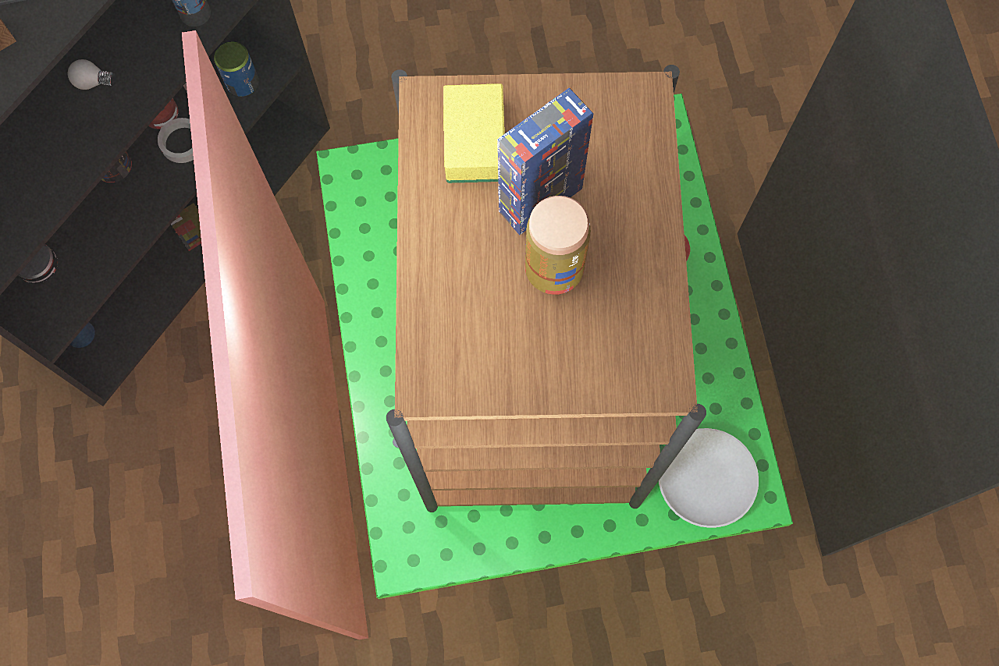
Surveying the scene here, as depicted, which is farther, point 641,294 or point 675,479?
point 675,479

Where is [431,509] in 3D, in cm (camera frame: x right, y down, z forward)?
(-10.4, 27.2, 166.5)

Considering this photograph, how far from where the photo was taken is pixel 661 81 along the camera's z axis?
4.128 feet

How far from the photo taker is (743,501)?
167.3 cm

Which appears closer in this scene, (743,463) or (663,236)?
(663,236)

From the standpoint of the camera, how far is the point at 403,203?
3.977ft

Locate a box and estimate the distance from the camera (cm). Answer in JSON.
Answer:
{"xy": [543, 157], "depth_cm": 106.0}

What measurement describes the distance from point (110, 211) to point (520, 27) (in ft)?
3.820

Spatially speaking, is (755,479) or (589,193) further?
(755,479)

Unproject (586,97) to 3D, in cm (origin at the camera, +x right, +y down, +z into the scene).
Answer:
(10.1, -27.4, 125.3)

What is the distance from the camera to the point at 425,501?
1.587 m

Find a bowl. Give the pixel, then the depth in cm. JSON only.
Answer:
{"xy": [711, 480], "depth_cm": 170.0}

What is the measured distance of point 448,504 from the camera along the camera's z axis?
1.681 m

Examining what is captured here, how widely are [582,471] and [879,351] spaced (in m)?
0.666

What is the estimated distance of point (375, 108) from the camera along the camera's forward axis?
276.6cm

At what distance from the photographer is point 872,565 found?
2400 millimetres

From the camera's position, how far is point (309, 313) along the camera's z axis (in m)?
2.277

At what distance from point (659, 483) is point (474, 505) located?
0.290 m

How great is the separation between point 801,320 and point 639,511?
0.783 metres
